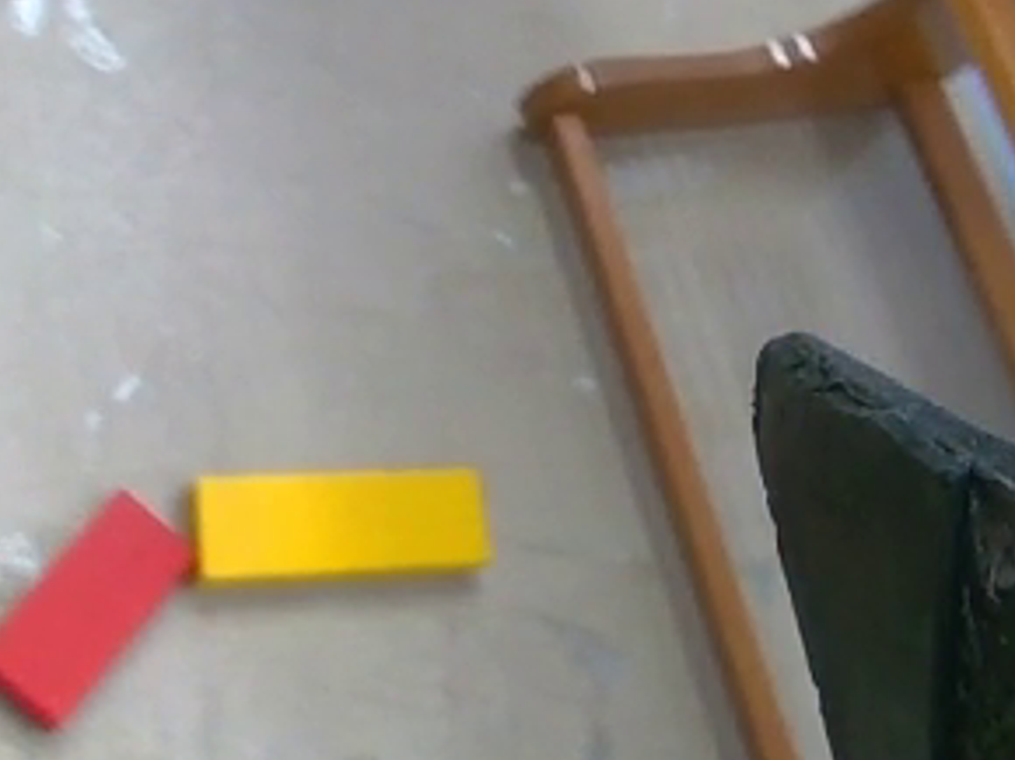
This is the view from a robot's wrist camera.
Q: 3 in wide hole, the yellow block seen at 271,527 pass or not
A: Yes
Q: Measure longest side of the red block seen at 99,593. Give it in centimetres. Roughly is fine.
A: Approximately 6 cm.
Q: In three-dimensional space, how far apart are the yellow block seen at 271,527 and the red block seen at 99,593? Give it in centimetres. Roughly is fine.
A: approx 5 cm
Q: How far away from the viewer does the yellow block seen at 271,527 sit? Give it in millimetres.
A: Approximately 382 mm.
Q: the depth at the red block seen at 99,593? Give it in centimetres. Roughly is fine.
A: The depth is 36 cm.
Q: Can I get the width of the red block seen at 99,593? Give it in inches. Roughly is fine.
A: Best guess: 1 in.
